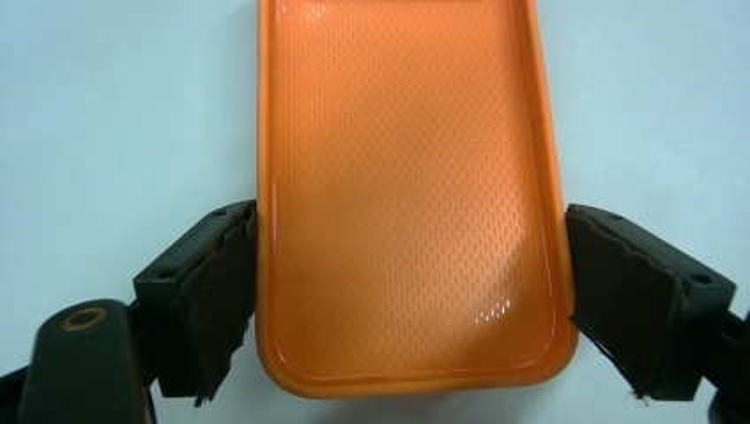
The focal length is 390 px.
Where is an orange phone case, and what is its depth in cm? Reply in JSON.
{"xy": [411, 189], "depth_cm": 9.3}
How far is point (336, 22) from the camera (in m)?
0.104
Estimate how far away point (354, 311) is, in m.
0.088
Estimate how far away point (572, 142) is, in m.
0.135
